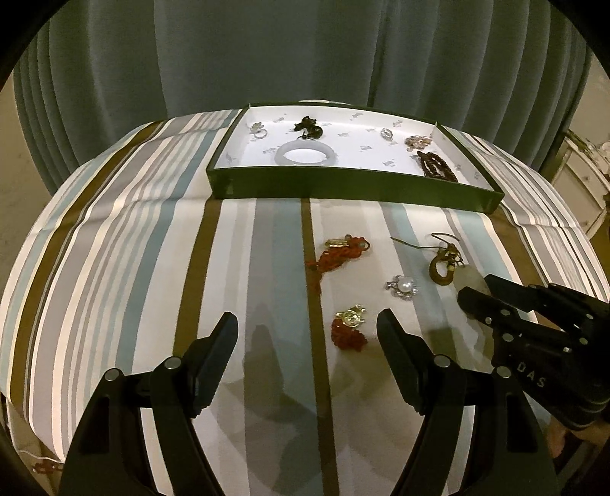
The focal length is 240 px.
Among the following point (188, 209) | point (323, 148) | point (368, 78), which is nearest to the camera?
point (188, 209)

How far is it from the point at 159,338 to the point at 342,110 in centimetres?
38.1

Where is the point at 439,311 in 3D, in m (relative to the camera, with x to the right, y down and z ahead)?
(0.098, 0.041, 0.150)

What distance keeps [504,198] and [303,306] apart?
35.0 centimetres

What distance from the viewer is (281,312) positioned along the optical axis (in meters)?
0.15

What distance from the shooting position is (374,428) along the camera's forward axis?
0.10 m

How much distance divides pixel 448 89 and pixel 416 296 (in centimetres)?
87.7

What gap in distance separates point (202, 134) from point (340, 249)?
0.30 m

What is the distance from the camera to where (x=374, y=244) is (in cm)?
18.6

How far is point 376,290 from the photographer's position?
0.525 feet

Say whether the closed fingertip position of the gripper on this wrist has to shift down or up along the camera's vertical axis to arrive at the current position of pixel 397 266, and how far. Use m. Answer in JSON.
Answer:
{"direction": "up", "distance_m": 0.026}

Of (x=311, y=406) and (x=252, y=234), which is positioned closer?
(x=311, y=406)

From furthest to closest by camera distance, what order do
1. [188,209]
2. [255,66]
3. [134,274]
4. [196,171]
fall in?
[255,66] > [196,171] > [188,209] > [134,274]

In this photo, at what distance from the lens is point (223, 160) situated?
8.63 inches

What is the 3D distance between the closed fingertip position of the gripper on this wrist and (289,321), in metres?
0.02

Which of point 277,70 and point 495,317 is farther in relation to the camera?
point 277,70

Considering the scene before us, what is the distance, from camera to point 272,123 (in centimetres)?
32.9

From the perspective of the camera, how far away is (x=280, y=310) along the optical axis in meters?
0.15

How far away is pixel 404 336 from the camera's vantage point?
0.289ft

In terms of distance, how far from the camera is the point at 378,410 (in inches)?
4.33

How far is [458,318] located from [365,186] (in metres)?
0.14

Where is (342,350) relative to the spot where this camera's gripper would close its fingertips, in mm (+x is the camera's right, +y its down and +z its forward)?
(22, 23, 3)

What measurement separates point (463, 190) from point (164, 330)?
0.30m

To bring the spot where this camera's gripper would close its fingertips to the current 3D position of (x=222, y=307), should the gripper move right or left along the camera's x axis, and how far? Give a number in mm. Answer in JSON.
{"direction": "left", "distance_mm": 57}

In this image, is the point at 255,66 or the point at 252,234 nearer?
the point at 252,234

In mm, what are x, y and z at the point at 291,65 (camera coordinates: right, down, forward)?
(-44, -546, 508)

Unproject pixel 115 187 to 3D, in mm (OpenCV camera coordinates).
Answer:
(-264, -93, 231)
